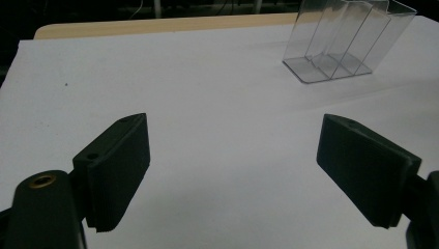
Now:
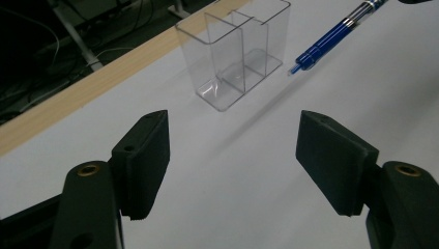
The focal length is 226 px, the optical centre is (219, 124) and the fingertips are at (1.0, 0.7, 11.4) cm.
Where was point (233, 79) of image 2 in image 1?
[322, 65]
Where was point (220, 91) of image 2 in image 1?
[306, 69]
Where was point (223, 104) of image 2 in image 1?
[307, 78]
